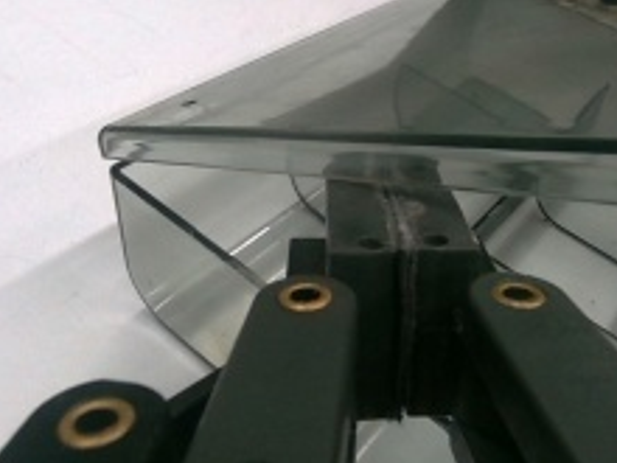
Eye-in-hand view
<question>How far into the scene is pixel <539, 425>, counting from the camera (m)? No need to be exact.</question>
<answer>0.06 m.</answer>
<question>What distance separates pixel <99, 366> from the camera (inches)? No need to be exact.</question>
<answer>6 in.</answer>
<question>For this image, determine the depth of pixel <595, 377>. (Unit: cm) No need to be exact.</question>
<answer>6 cm.</answer>
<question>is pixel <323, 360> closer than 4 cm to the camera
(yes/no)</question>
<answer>No.</answer>
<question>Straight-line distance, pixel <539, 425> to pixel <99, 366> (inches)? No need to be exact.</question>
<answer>5 in.</answer>
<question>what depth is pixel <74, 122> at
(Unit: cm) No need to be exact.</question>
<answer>21 cm.</answer>
